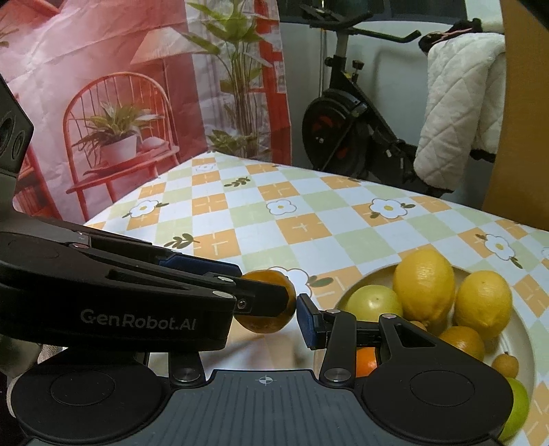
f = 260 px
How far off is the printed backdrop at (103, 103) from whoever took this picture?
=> 64.9 cm.
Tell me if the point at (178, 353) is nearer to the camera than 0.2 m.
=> Yep.
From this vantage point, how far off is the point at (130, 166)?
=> 82.3 cm.
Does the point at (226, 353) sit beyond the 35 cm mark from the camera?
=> Nope.
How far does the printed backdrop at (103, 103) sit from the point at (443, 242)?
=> 97.7 cm.
